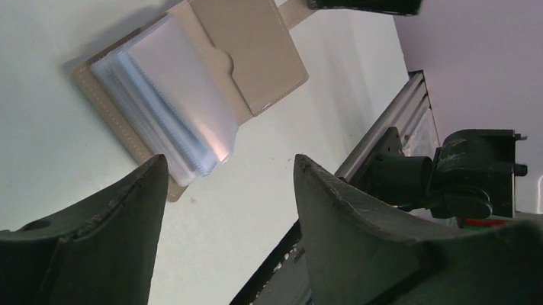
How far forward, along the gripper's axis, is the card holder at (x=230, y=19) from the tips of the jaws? 5.3in forward.
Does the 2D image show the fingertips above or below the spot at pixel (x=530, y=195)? Above.
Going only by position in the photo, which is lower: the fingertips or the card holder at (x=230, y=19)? The fingertips.
